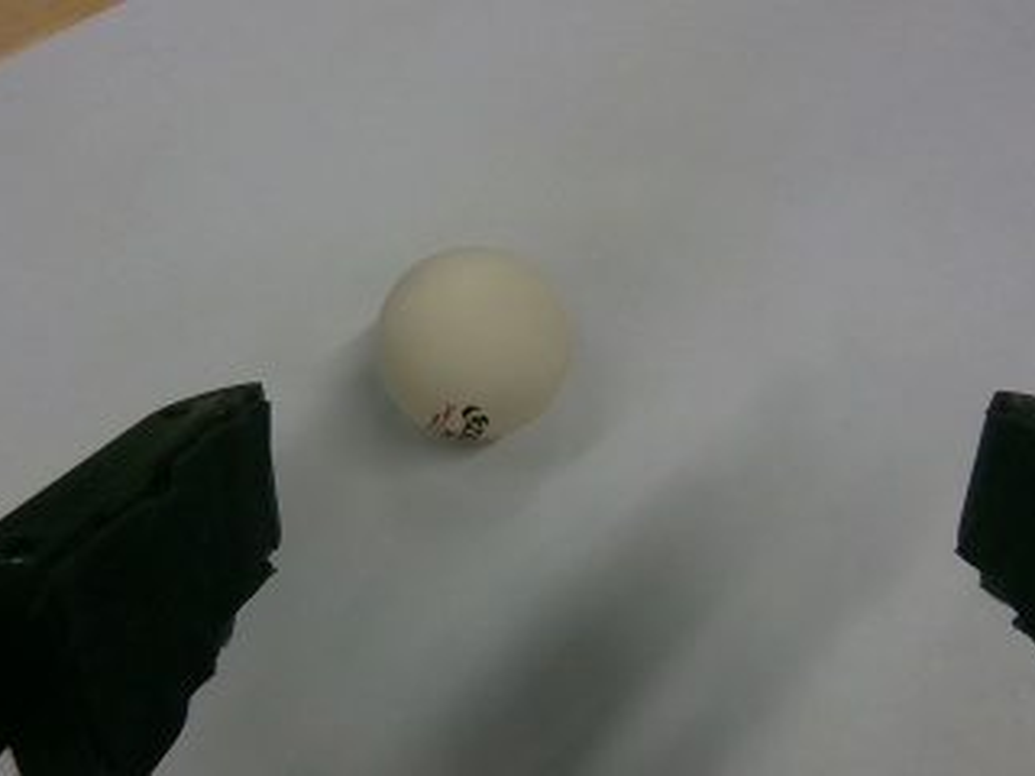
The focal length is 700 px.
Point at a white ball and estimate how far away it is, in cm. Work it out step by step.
Location: (473, 318)
Edges: (472, 250), (472, 438)
Size in the image = 438 - 250 = 188 px
True size ≈ 3.7 cm
Depth = focal length · true size / size in the image = 700 · 3.7 / 188 = 13.8 cm
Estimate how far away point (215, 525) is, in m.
0.074
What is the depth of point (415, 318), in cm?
13.3
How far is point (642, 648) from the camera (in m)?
0.142
